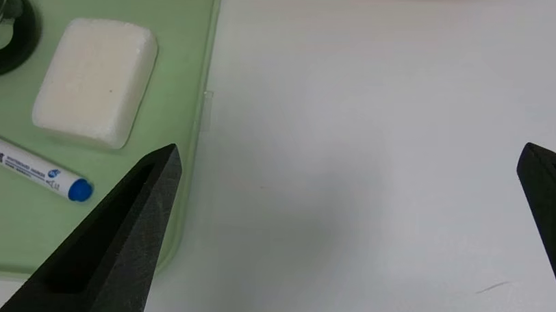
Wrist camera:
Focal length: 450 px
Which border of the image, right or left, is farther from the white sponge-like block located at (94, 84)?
right
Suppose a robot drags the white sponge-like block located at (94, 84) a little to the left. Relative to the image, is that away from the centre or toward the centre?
away from the centre
